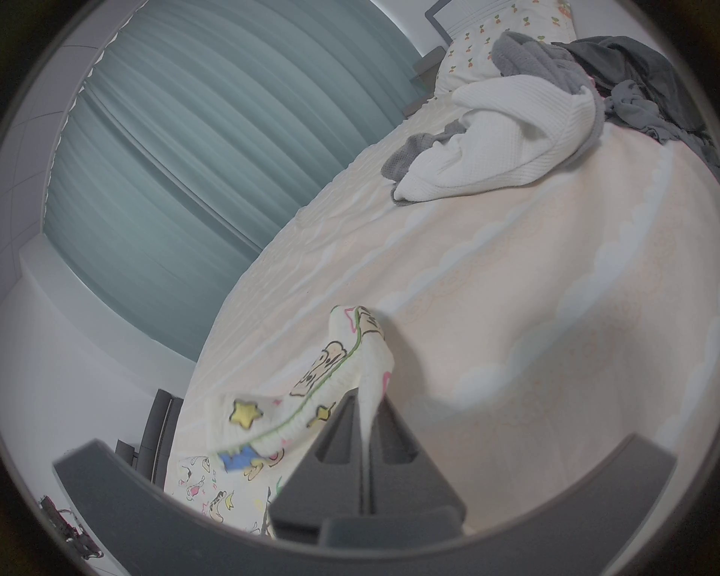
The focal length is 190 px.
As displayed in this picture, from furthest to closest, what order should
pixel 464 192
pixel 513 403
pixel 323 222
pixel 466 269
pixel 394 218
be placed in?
pixel 323 222 → pixel 394 218 → pixel 464 192 → pixel 466 269 → pixel 513 403

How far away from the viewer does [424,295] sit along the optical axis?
120 mm

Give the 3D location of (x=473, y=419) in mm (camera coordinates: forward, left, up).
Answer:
(63, -47, -54)

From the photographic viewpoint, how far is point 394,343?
0.373 feet

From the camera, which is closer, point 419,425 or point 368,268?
point 419,425

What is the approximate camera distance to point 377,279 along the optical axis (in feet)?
0.54

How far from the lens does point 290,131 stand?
882 mm

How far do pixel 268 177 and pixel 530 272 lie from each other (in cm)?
129.1

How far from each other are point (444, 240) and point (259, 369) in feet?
0.85

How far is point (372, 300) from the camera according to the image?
0.15 meters

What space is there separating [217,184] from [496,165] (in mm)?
1392

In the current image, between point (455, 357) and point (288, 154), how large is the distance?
1274 millimetres

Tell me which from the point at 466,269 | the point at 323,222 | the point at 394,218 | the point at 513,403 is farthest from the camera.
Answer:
the point at 323,222

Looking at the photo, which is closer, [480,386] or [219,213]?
[480,386]

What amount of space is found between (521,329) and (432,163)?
0.16 meters

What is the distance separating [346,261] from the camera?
8.88 inches

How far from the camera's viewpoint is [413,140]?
0.19m

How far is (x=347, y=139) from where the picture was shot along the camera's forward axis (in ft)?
3.21

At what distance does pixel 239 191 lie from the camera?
100.0 cm

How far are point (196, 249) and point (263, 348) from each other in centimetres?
139.4

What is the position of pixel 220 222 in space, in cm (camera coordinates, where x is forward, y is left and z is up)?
(107.2, 91.5, 43.2)

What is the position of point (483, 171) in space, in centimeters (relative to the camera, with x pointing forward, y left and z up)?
(12.2, -9.8, 9.2)

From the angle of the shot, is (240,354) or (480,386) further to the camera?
(240,354)
